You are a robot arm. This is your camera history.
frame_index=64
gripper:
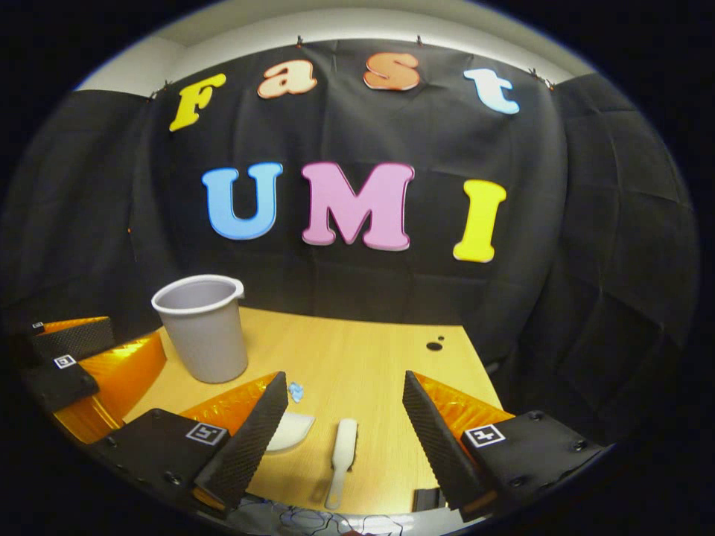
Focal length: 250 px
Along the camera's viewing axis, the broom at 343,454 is 28 centimeters out.
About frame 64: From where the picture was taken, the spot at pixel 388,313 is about 85 centimeters away.
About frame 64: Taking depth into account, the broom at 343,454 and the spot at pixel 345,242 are 66 centimeters apart.
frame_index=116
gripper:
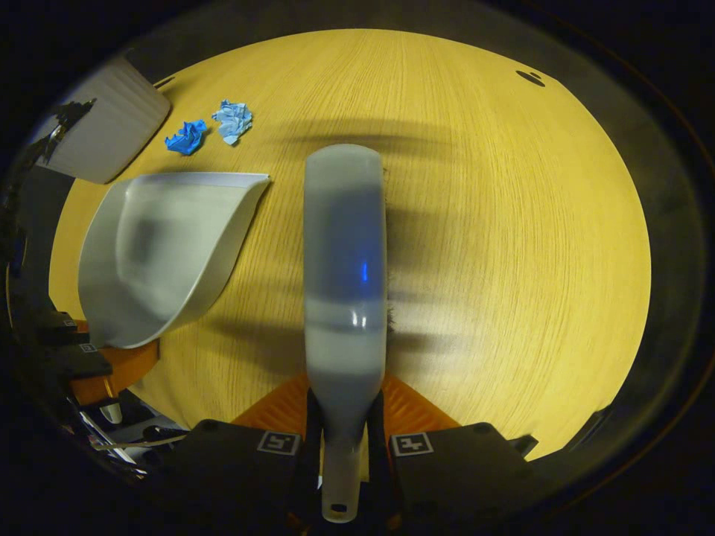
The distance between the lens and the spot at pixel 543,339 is 12 centimeters.
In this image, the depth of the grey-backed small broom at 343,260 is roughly 10 centimeters.
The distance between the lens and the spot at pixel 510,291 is 13 centimeters.
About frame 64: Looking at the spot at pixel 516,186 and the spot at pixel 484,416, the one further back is the spot at pixel 516,186.
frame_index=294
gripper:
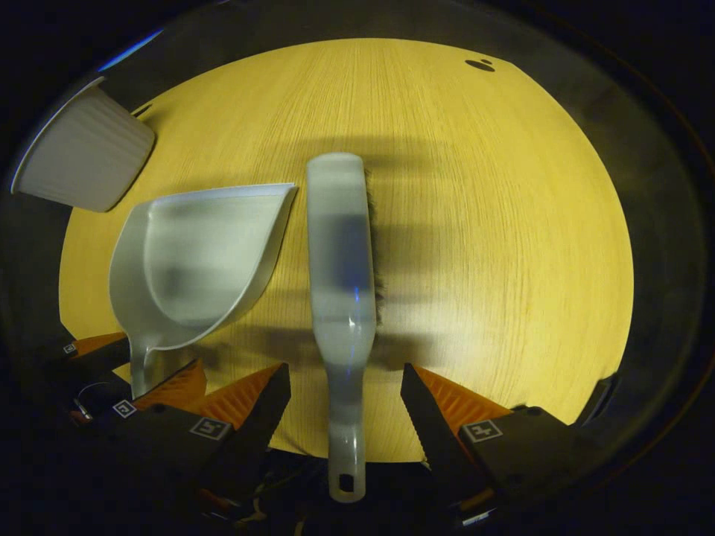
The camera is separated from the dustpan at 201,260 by 18 centimeters.
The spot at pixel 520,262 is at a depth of 16 centimeters.
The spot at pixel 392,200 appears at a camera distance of 18 centimeters.
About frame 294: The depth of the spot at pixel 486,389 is 15 centimeters.
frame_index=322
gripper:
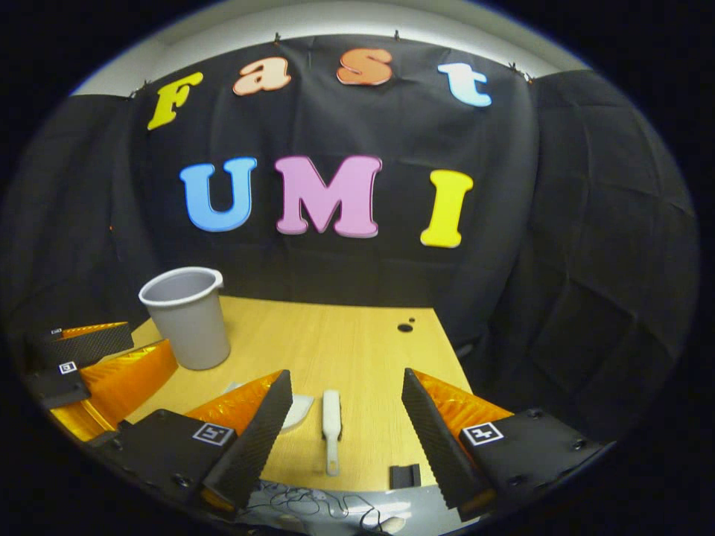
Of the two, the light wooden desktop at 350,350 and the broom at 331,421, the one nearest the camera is the broom.
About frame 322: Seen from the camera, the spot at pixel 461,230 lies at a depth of 81 centimeters.
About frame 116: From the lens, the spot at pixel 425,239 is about 14 centimeters away.
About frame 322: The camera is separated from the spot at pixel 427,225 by 80 centimeters.
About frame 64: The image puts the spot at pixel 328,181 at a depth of 69 centimeters.
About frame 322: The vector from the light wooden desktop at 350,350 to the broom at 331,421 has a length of 31 centimeters.
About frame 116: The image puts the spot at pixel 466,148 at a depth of 15 centimeters.
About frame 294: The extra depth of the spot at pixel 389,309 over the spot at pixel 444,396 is 7 centimeters.
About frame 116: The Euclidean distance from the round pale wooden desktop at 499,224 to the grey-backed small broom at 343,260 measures 11 centimeters.
